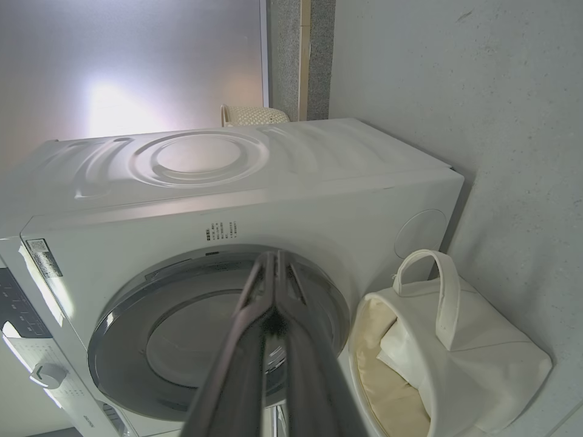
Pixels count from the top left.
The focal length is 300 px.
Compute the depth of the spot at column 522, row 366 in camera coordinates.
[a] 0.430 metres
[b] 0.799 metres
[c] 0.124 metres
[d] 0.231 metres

[a] 0.430 metres

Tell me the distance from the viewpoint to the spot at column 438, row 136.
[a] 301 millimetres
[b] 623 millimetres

[b] 623 millimetres

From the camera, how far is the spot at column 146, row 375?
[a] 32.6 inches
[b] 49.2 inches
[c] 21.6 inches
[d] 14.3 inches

[c] 21.6 inches

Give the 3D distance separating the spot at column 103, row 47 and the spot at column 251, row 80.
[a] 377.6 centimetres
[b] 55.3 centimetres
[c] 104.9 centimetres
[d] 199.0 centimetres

[b] 55.3 centimetres

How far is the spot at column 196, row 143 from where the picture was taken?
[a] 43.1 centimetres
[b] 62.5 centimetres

[b] 62.5 centimetres

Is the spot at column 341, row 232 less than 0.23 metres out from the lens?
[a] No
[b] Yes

[a] No

